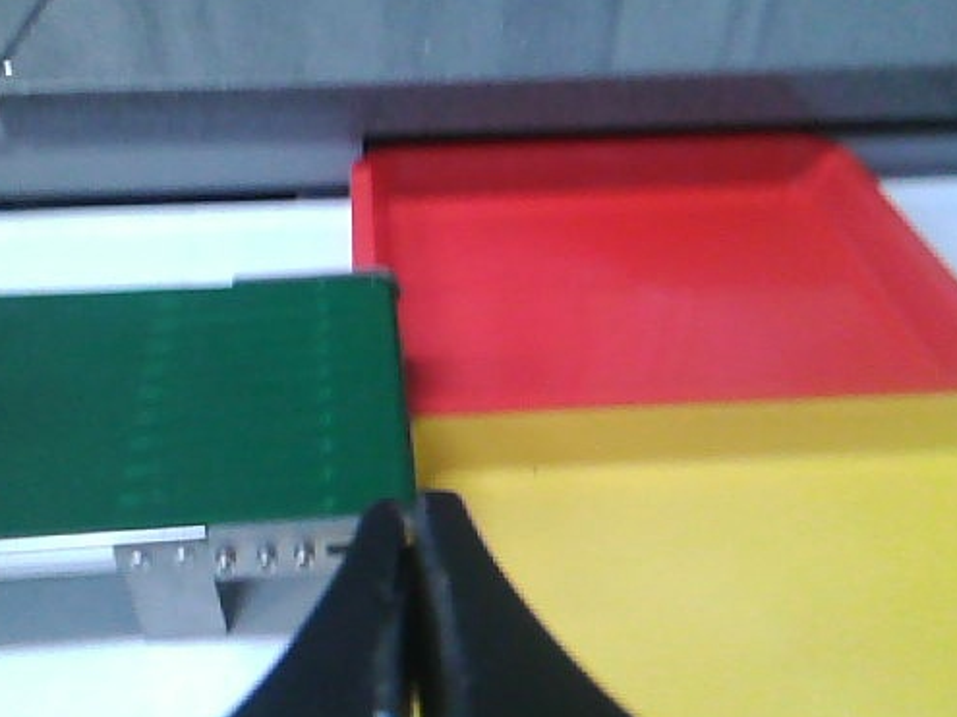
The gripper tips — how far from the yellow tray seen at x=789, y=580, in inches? My estimate: 13.4 inches.
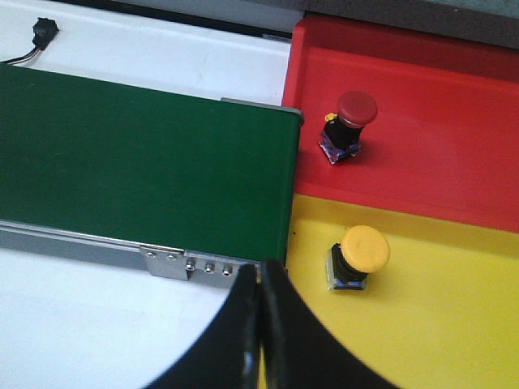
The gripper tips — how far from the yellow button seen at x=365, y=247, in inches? My estimate: 8.3 inches.
